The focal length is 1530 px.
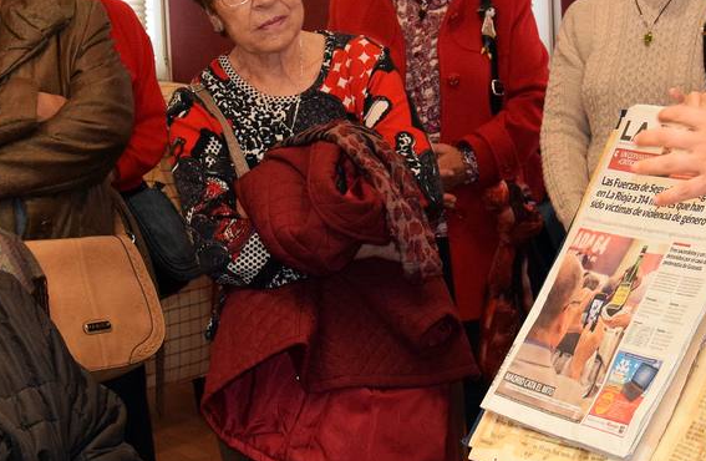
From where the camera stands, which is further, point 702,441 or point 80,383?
point 80,383

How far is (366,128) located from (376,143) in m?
0.05

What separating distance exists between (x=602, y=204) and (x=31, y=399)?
3.25 feet

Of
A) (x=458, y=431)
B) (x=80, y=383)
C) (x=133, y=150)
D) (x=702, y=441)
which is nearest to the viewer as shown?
(x=702, y=441)

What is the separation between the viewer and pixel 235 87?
8.89 feet

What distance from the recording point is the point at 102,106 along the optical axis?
301 cm

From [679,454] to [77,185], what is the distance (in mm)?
1990

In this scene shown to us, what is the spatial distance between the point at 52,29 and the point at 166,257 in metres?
0.66

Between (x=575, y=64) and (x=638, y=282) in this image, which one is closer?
(x=638, y=282)

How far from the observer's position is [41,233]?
305 centimetres

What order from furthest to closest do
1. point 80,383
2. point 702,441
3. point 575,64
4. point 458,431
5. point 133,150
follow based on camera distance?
point 133,150
point 575,64
point 458,431
point 80,383
point 702,441

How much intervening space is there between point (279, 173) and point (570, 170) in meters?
0.90

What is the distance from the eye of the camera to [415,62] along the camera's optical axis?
3.78m

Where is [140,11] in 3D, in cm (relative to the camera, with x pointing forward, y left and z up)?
(819, 114, 117)

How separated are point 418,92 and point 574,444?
2.47 metres

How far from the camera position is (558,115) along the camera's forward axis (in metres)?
3.27

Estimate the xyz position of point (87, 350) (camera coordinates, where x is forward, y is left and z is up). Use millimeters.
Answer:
(2871, 497, -225)

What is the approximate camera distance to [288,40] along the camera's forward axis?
2.69 metres

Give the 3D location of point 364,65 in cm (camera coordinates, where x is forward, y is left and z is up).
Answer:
(274, -2, 30)

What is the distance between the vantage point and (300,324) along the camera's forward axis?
2479 millimetres

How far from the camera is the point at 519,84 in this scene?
374 cm

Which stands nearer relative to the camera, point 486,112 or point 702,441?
point 702,441

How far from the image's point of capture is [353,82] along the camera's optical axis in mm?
2722
